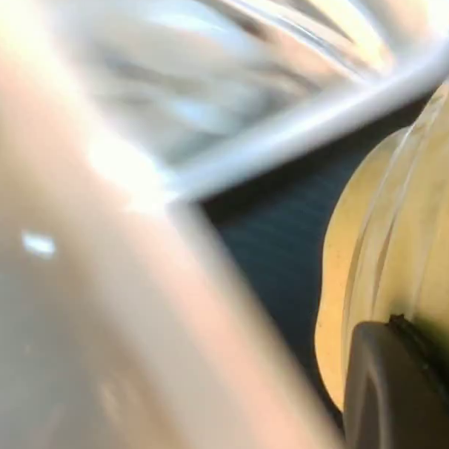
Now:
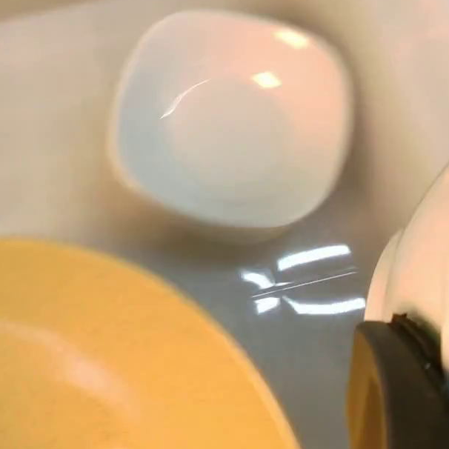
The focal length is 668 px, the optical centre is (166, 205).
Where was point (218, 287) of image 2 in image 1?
out of view
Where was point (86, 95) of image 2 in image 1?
out of view
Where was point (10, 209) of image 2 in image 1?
out of view
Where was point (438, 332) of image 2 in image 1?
on the gripper
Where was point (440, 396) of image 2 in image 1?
on the gripper
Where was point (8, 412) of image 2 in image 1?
out of view
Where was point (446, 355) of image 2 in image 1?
on the gripper
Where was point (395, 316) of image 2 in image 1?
on the gripper
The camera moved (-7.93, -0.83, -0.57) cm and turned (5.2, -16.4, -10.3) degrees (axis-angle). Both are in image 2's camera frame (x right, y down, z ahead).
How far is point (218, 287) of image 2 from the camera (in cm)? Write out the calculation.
In image 1: out of view, so can't triangulate
Depth by eye ≈ 40.0 cm
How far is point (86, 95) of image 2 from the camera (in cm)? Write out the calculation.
In image 1: out of view, so can't triangulate
Depth by eye ≈ 44.5 cm
